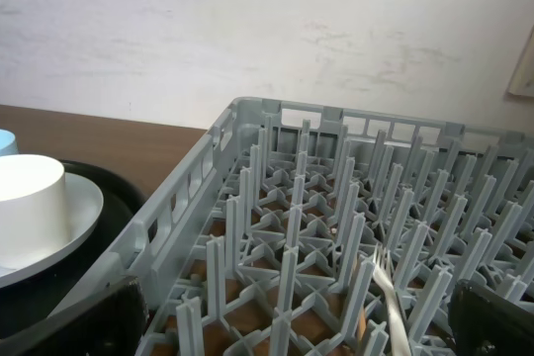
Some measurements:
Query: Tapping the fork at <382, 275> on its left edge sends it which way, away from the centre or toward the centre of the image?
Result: away from the centre
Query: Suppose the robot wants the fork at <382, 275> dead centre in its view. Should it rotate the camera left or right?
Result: right
